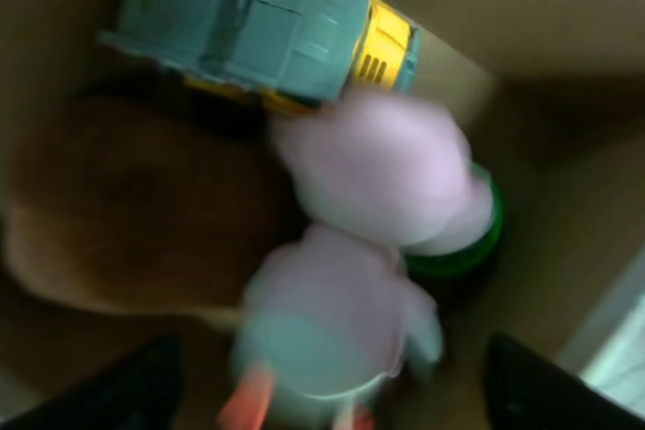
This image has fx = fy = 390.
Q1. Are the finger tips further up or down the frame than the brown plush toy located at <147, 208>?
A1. Down

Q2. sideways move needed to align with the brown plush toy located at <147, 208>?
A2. Left by 5.5 cm

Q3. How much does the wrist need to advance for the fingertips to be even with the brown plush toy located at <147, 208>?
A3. Approx. 4.0 cm

